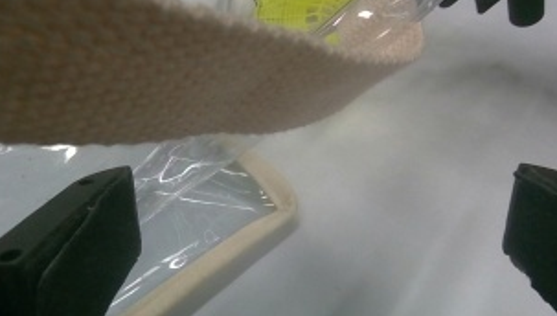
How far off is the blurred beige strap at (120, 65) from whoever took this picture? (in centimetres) 4.2 cm from the camera.
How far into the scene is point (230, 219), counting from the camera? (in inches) 6.8 in.
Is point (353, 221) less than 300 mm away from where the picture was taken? yes
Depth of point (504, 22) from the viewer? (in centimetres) Maybe 38.1 cm.
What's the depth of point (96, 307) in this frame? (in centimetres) Roughly 7.4 cm from the viewpoint.
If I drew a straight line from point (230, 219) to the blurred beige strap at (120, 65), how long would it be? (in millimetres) It's about 135 mm.
